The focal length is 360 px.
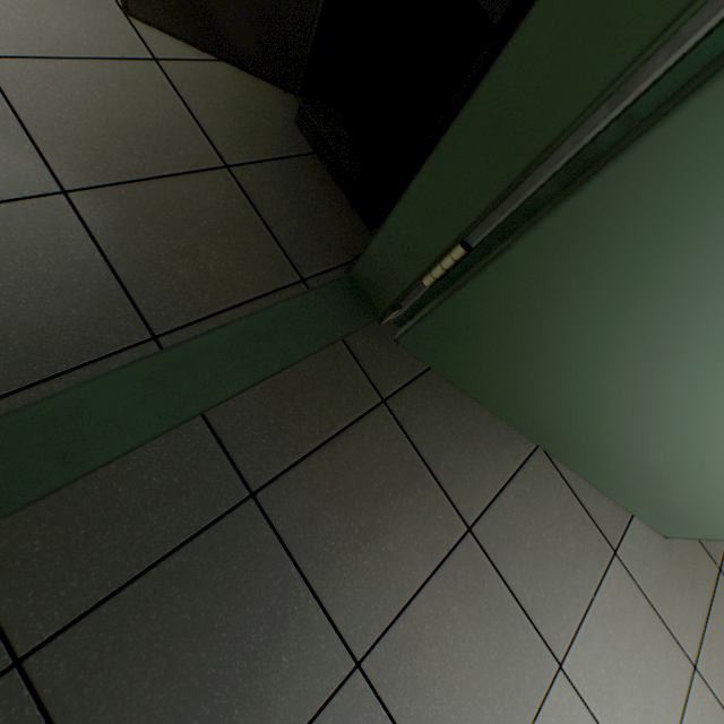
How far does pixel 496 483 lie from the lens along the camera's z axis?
51.0 inches

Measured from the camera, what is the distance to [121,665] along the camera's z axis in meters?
0.74

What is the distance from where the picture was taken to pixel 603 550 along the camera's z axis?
140 centimetres

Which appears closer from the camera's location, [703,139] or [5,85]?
[703,139]

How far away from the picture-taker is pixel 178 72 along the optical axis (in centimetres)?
136

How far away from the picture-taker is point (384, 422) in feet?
3.92

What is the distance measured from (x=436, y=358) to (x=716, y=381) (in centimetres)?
71

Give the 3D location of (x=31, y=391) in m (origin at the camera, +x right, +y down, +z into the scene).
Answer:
(-0.76, 0.07, 0.84)

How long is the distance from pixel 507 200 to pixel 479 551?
1.04m

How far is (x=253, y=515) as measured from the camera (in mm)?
937

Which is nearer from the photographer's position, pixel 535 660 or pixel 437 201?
pixel 437 201

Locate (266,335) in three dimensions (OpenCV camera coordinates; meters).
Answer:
(-0.29, -0.08, 1.10)

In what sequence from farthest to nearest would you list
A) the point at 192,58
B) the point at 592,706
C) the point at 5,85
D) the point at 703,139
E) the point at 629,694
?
the point at 192,58, the point at 629,694, the point at 592,706, the point at 5,85, the point at 703,139

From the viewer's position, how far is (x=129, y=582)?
2.59ft

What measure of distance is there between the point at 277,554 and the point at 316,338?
0.62m

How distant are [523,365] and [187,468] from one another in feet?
3.24

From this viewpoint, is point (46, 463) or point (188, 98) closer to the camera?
point (46, 463)

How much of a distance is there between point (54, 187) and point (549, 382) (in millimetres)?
1551

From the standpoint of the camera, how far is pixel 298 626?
89 cm

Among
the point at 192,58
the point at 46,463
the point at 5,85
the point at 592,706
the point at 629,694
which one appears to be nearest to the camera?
the point at 46,463

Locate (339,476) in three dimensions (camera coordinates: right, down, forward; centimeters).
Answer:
(-6, 34, 107)

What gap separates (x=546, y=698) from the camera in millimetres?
1090

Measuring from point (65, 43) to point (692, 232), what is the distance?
1.87 m
